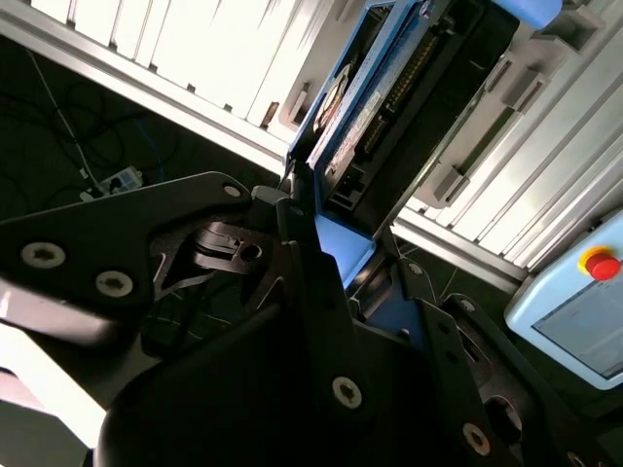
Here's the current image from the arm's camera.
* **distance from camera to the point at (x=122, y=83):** 38cm
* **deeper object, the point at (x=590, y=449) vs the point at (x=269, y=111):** The point at (x=269, y=111)
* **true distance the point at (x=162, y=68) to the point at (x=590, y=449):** 41cm
